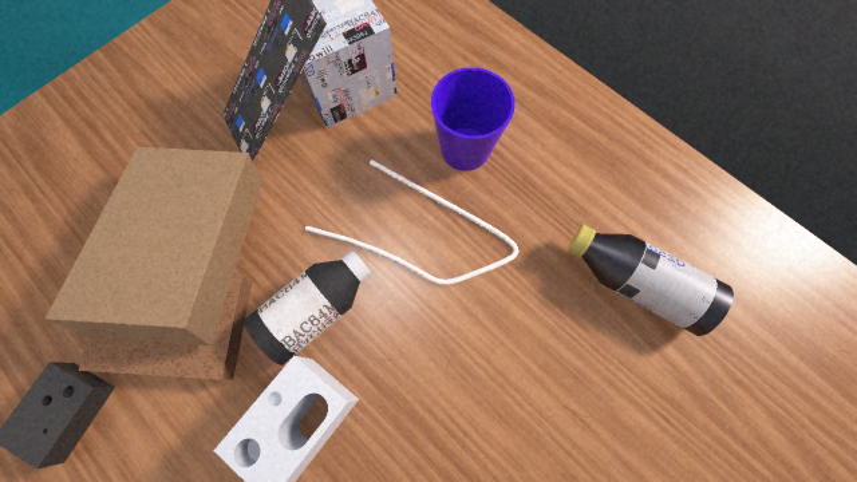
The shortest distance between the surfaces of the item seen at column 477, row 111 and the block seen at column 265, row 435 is 23 centimeters.
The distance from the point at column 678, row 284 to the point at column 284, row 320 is 34 centimeters.
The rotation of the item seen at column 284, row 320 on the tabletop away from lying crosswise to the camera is 41 degrees.
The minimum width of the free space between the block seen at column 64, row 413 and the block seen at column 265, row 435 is 13 centimeters.
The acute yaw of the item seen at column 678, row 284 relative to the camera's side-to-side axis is 31 degrees.
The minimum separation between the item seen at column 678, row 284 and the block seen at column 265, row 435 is 24 centimeters.
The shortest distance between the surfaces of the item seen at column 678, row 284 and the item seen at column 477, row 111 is 11 centimeters.
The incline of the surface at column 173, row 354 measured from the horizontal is 0 degrees.
